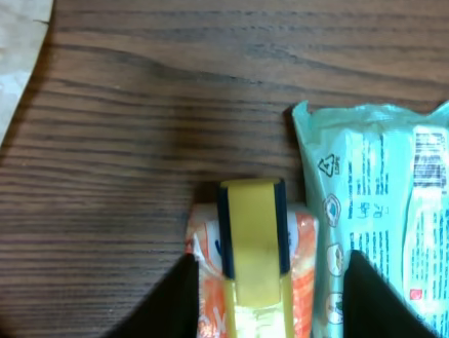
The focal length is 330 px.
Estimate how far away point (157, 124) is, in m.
0.140
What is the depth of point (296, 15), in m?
0.144
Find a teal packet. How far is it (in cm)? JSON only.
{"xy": [383, 152], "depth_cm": 13.8}
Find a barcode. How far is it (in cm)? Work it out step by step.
Pixel: (430, 170)
Edges: (430, 133), (430, 187)
Size in pixels = 187 − 133 = 54 px
Actual size ≈ 2.3 cm
Distance from the camera = focal length × actual size / size in pixels = 330 × 2.3 / 54 = 14.1 cm
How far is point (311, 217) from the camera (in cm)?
13.0
